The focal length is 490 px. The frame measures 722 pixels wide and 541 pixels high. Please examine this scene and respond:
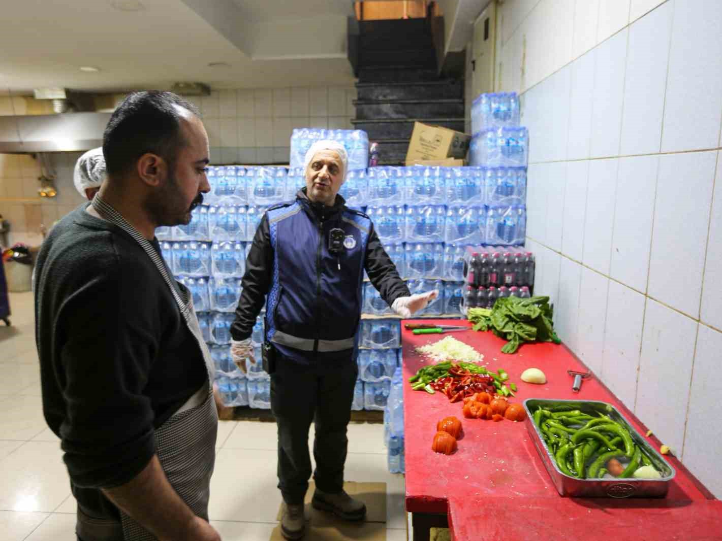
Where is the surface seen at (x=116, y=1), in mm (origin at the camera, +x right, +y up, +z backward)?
(-1740, 1919, -3531)

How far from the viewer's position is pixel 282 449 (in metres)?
2.28

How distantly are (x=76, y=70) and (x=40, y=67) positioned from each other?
0.34 meters

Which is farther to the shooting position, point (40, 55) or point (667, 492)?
point (40, 55)

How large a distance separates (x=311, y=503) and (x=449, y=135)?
2.61m

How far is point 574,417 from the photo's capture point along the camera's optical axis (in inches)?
56.9

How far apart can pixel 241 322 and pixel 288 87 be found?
540cm

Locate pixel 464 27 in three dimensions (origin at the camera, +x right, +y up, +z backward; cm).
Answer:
(87, 204, -413)

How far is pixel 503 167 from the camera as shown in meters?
3.08

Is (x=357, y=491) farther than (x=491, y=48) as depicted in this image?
No

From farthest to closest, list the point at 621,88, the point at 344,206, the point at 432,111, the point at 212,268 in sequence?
the point at 432,111 > the point at 212,268 > the point at 344,206 > the point at 621,88

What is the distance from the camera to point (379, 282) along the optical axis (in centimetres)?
229

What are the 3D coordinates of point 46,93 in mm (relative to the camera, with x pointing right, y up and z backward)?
(-4407, 2485, -6970)

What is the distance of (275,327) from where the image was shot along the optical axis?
2203 mm

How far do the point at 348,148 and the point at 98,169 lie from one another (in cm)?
168

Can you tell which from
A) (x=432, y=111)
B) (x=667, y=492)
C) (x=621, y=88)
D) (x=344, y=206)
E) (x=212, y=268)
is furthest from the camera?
(x=432, y=111)

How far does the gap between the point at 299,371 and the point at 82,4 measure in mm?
3264

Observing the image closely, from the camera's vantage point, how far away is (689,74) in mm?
1286

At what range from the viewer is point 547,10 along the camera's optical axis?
2.46m

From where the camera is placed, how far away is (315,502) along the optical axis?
249 centimetres

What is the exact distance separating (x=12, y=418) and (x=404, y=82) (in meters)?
4.41

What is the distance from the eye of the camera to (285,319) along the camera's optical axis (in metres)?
2.16

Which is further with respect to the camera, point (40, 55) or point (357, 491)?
point (40, 55)
